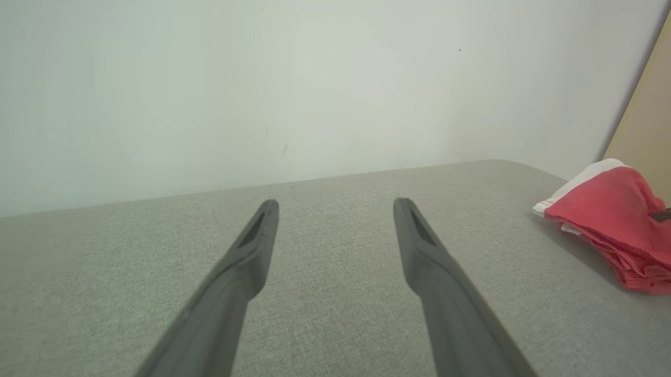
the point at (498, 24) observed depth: 63.8 cm
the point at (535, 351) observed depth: 18.7 cm
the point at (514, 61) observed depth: 70.3 cm
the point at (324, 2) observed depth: 47.1 cm
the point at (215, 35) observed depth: 42.2 cm
